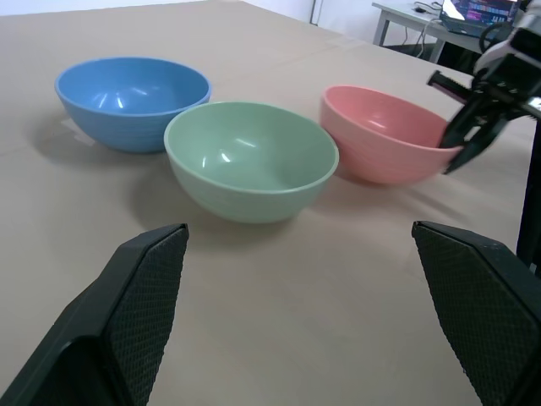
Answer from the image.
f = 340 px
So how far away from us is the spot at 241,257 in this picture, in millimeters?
235
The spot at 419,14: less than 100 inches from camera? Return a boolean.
true
